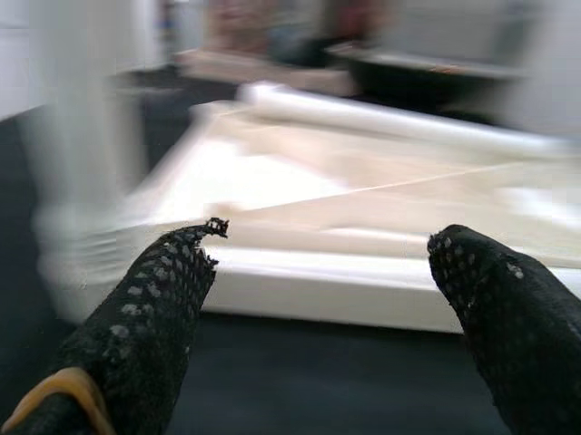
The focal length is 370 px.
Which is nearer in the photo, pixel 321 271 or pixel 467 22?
pixel 321 271

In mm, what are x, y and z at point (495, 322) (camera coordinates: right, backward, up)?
(41, -73, -22)

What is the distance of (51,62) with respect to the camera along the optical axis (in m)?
0.150

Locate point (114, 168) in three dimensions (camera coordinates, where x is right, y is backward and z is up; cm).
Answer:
(-8.5, -17.7, 2.1)

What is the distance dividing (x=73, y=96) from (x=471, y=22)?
34.90 inches

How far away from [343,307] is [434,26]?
0.792 meters

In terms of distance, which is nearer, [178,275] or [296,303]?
[178,275]

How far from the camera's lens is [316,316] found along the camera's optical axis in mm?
223

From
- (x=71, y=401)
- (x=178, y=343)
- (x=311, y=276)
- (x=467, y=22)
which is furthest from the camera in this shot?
(x=467, y=22)

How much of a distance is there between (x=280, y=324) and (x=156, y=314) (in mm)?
172

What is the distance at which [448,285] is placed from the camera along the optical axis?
9.1 centimetres

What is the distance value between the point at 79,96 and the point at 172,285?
124 millimetres

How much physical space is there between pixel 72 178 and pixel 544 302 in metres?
0.184

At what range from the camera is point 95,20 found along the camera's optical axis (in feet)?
0.490

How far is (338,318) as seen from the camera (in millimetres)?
222

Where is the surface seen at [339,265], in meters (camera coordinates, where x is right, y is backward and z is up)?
(0.030, -0.227, -0.033)

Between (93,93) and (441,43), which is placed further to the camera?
(441,43)

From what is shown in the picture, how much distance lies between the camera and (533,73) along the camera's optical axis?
2.652 ft

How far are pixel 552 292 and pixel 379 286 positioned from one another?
154 mm

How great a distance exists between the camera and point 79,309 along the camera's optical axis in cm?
20.0

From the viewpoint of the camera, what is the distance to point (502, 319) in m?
0.071

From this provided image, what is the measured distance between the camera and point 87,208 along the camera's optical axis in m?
0.178

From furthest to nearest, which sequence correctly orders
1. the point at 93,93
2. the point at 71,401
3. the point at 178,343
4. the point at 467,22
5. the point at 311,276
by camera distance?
the point at 467,22 → the point at 311,276 → the point at 93,93 → the point at 178,343 → the point at 71,401
